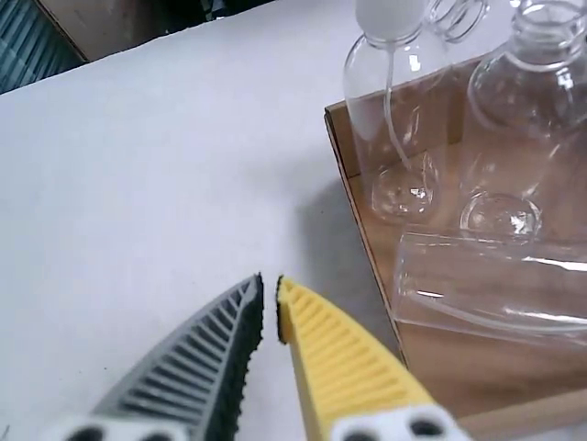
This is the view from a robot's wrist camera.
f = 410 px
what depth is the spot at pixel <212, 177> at The camera is 30.7 cm from the spot at pixel <212, 177>.
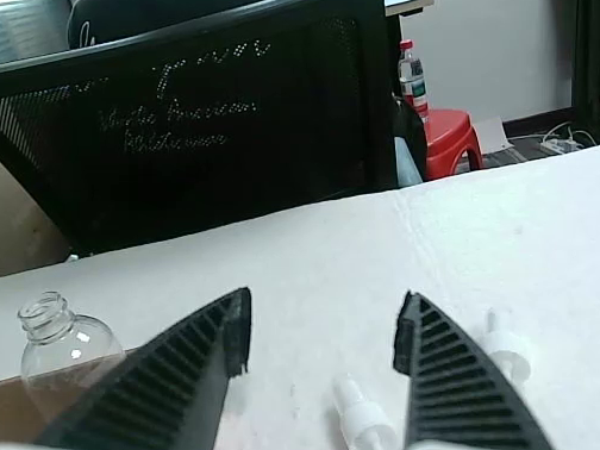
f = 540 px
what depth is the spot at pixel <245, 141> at The camera is 59.7 cm from the spot at pixel <245, 141>.
